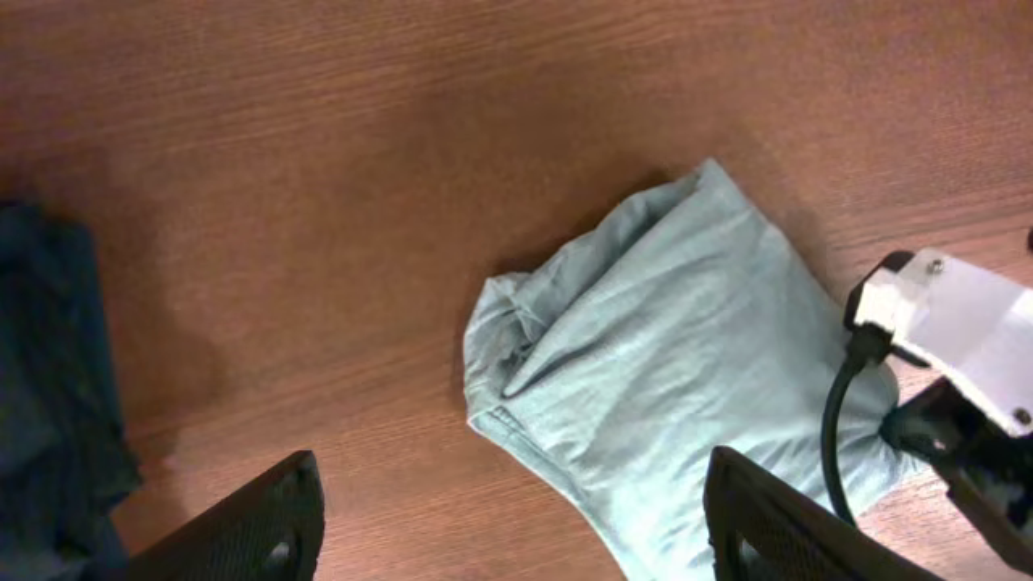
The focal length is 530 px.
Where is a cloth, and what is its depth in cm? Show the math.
Position in the image: (654, 352)
Endpoints: (531, 469), (822, 292)
Size in the image = sqrt((822 - 531)^2 + (469 - 292)^2) = 341 px
Actual size: about 19.1 cm
Depth = focal length * actual size / size in the image = 530 * 19.1 / 341 = 29.7 cm
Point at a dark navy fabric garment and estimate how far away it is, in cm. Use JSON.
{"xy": [70, 475], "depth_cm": 24.1}
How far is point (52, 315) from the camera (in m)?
0.256
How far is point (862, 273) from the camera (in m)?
0.306
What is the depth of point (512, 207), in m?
0.301
